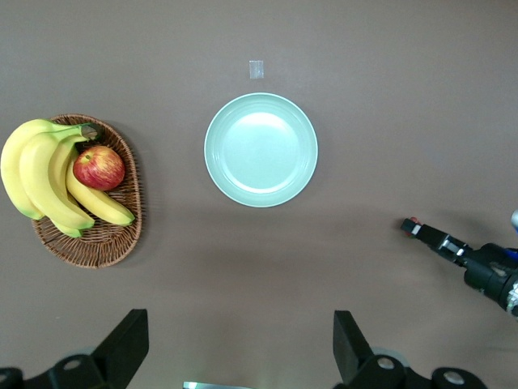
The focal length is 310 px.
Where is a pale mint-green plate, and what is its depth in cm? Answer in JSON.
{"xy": [261, 146], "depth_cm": 56.5}
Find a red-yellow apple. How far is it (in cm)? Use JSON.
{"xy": [99, 169], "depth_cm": 50.5}
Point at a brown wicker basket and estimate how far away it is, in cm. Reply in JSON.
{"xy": [107, 243], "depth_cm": 60.0}
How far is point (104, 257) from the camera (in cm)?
59.4
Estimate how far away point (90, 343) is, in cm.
64.8
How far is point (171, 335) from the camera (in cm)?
64.1
